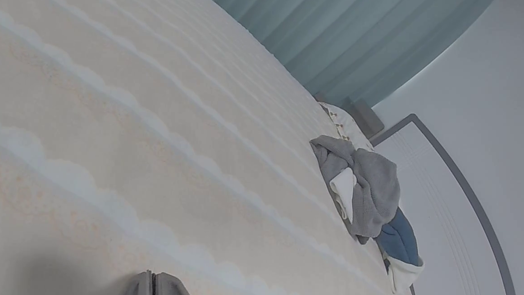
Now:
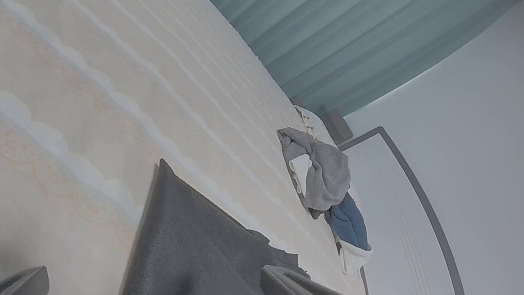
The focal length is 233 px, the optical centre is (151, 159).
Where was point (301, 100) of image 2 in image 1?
[325, 96]
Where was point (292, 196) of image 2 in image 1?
[338, 228]
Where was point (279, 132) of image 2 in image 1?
[313, 143]
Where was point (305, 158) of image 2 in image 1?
[347, 173]
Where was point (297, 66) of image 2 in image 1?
[316, 60]
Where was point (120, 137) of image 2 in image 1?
[54, 251]
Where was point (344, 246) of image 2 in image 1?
[393, 263]
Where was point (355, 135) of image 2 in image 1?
[387, 126]
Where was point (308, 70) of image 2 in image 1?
[329, 62]
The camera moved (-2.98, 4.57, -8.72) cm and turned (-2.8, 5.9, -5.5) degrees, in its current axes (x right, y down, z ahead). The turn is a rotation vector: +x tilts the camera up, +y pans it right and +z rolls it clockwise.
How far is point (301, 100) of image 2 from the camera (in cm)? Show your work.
In image 1: (325, 96)
Lens distortion: too large to triangulate
Estimated depth ≈ 149.2 cm
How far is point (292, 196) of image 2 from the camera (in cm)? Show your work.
In image 1: (338, 228)
Lens distortion: too large to triangulate
Estimated depth ≈ 42.0 cm
